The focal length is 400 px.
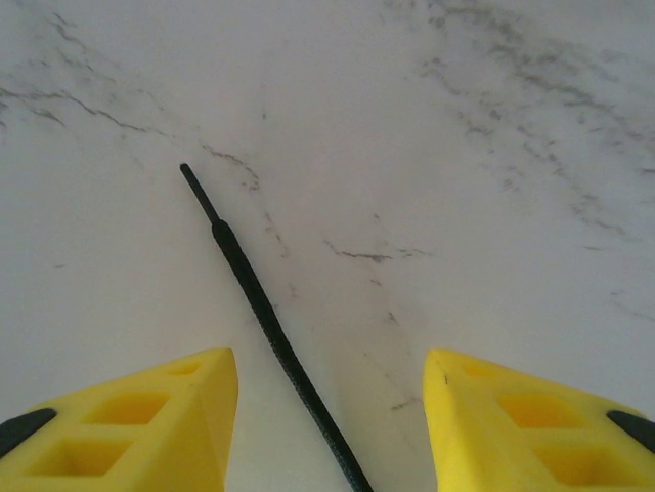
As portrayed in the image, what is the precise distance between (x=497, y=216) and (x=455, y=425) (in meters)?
0.058

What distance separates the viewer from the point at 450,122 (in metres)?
0.108

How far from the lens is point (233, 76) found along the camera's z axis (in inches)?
4.20

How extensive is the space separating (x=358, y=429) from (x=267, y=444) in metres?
0.024

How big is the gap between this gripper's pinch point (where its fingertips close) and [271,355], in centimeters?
1.7

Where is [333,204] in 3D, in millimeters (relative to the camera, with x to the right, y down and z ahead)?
(2, -10, 106)

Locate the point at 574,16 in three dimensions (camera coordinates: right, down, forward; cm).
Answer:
(7.0, -6.4, 11.1)

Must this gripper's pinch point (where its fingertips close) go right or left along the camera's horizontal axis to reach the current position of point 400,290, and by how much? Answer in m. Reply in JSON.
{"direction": "right", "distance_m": 0.019}

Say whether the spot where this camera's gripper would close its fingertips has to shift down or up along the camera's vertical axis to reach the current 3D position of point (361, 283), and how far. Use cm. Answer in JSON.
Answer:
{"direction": "up", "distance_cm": 1.9}

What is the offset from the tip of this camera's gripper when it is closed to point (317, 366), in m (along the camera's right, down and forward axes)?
(-0.003, 0.002, 0.008)

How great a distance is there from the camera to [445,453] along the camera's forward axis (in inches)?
3.16

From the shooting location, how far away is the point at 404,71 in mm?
109

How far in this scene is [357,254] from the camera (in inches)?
4.15

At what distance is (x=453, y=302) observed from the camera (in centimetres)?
10.6

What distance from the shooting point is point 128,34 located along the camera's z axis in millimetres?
106

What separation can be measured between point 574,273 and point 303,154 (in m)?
0.080

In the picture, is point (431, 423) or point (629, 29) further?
point (629, 29)

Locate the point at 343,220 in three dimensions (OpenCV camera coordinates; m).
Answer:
(0.005, -0.006, 0.106)

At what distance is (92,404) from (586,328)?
117 mm

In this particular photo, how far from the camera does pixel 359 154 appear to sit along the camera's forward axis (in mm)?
107

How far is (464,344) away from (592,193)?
0.179 ft

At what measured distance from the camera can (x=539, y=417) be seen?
0.071 meters

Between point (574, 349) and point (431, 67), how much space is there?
85 millimetres
